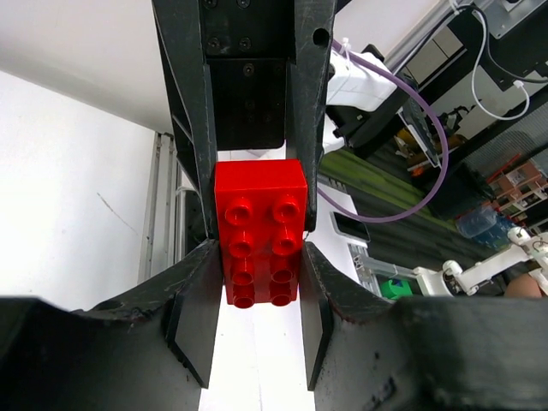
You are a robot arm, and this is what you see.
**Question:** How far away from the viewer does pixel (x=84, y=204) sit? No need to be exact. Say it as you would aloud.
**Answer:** Fifty-five centimetres

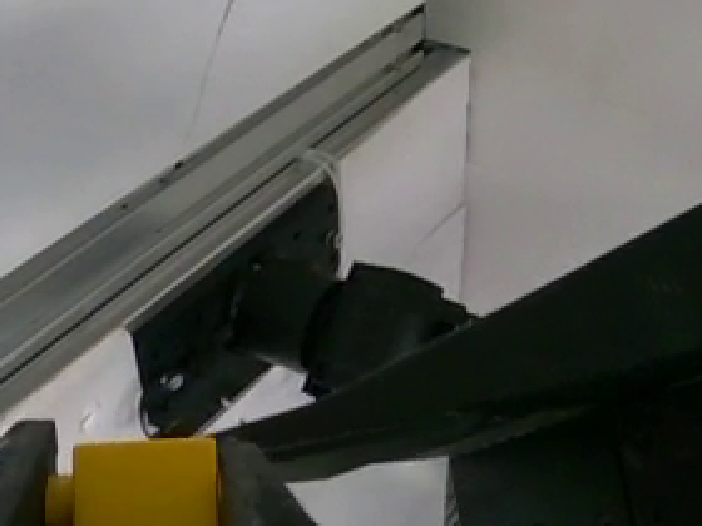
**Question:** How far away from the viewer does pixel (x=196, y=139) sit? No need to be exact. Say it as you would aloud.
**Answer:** Fifty-four centimetres

